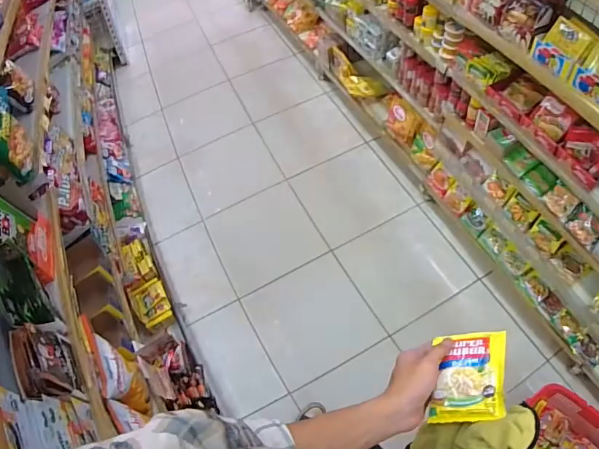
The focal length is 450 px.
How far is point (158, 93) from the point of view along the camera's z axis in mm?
2007

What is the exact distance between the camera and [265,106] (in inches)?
74.28

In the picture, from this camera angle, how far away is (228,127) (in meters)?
1.851

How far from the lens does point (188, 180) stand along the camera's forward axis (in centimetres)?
173.1

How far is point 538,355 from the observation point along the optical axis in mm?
1237

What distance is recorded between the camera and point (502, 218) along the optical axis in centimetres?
120.6

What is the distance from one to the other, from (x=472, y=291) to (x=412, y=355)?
1028 millimetres

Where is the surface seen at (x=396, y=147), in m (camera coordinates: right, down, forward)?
(0.349, -0.280, 1.591)

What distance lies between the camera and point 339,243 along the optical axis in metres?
1.548

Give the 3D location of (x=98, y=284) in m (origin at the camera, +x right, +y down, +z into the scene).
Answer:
(-0.562, 0.168, 1.145)

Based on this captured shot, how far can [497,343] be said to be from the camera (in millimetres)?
469

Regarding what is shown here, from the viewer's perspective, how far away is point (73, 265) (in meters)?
1.017

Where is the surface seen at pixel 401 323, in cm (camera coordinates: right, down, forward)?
(31.5, 32.0, 139.2)
